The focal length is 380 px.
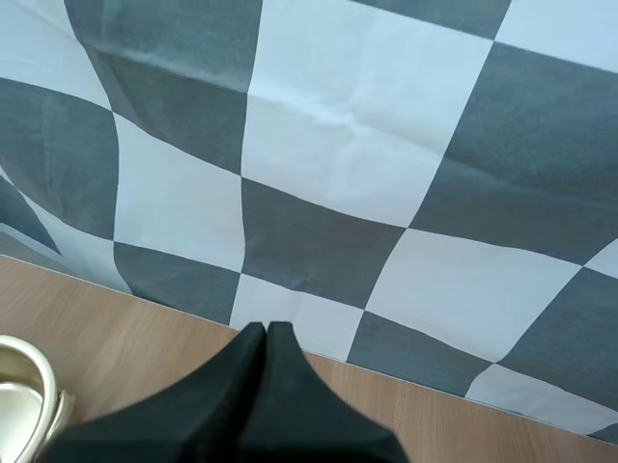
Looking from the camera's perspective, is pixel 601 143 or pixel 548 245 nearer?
pixel 601 143

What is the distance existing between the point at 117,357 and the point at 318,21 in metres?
0.410

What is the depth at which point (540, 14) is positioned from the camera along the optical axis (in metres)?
0.217

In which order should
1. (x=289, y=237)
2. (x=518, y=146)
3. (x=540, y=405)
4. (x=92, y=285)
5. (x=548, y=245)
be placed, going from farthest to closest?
(x=92, y=285), (x=540, y=405), (x=289, y=237), (x=548, y=245), (x=518, y=146)

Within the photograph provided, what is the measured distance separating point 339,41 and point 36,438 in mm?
391

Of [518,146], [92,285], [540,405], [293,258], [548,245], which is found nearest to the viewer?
[518,146]

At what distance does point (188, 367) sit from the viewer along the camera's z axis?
1.435 feet

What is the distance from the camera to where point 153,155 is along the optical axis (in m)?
0.377

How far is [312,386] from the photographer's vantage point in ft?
0.245

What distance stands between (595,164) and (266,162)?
0.241m

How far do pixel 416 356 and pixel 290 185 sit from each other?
0.892 ft

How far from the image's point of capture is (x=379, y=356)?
18.48 inches

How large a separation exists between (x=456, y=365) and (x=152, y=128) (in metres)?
0.424

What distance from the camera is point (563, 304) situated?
34.7cm

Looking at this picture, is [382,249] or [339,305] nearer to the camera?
[382,249]

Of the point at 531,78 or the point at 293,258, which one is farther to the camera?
the point at 293,258

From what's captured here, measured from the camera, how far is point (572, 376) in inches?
15.41

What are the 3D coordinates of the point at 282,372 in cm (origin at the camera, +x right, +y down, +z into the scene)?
(-0.6, 3.0, 8.1)

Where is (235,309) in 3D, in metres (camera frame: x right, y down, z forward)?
(-0.096, 0.094, 0.474)

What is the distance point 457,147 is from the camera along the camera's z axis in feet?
0.872

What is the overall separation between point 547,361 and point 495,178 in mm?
240

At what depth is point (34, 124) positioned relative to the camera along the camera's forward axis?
39.2 cm

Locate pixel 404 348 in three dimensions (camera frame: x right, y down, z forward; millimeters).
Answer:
(113, 139, 456)
